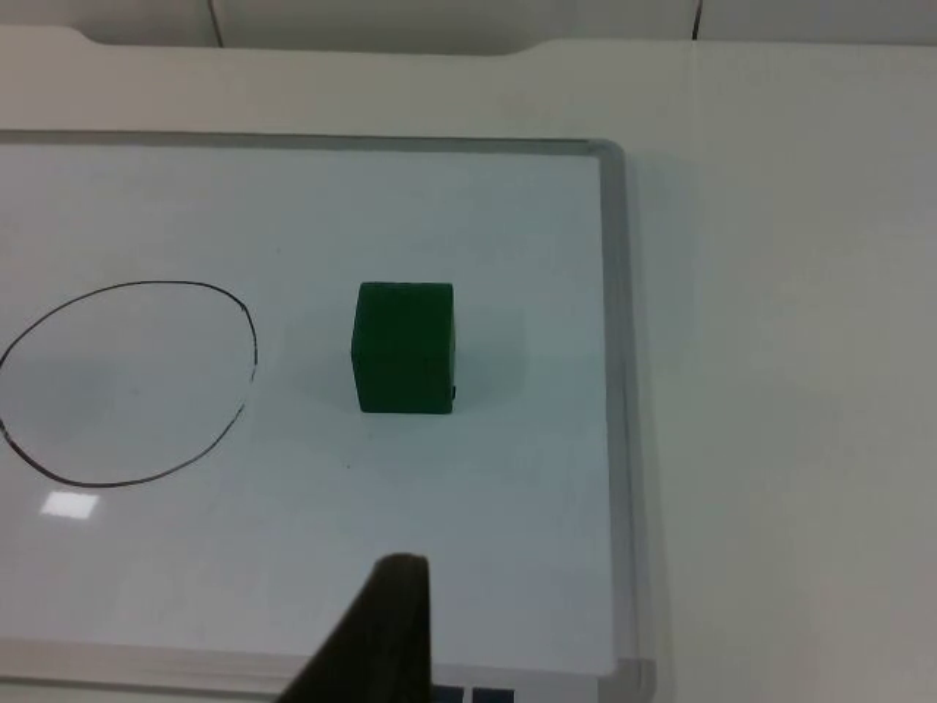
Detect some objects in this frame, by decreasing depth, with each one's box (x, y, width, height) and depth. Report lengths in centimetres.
- whiteboard: [0, 144, 613, 530], 45.3 cm
- green cube: [351, 283, 104, 131], 43.1 cm

